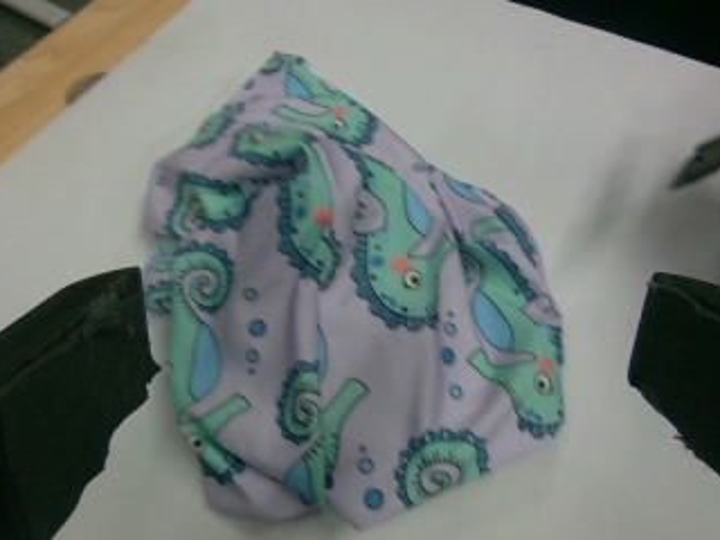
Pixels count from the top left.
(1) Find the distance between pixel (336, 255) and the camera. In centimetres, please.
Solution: roughly 22.6 cm
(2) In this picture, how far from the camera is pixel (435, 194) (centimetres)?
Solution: roughly 26.2 cm
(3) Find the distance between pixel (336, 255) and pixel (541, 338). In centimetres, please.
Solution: roughly 10.6 cm
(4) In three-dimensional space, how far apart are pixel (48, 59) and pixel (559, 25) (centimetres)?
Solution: roughly 42.6 cm
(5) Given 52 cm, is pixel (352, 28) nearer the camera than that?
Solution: yes
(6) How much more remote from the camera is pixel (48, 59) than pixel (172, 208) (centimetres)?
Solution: roughly 12.4 cm
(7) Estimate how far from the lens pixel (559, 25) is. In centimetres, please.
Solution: roughly 41.4 cm
